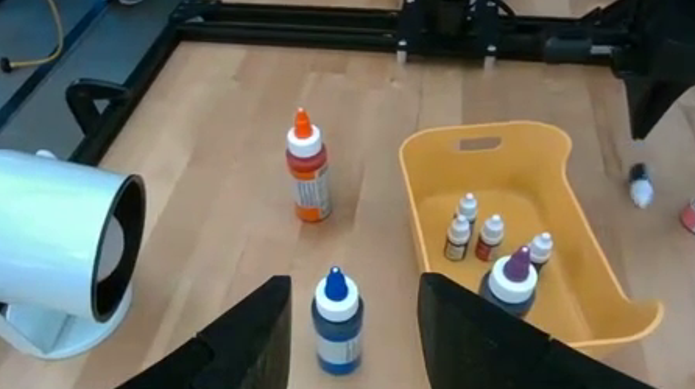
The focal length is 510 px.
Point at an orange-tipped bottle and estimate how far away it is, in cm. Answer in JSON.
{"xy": [304, 142], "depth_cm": 41.2}
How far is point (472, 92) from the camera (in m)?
0.591
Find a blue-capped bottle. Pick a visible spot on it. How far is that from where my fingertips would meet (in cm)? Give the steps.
Where the fingertips would meet: pixel (361, 298), depth: about 11.0 cm
Blue-capped bottle: pixel (338, 307), depth: about 31.3 cm
Ahead = object depth - fingertip depth = 31.3 - 11.0 = 20.3 cm
Right of the fingertips: about 0.5 cm
Down from the fingertips: about 4.1 cm
Distance = sqrt(ahead^2 + right^2 + down^2) = sqrt(20.3^2 + 0.5^2 + 4.1^2) = 20.7 cm
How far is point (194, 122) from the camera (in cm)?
58.7
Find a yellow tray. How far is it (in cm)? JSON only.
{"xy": [499, 161], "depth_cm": 45.6}
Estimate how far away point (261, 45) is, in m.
0.686
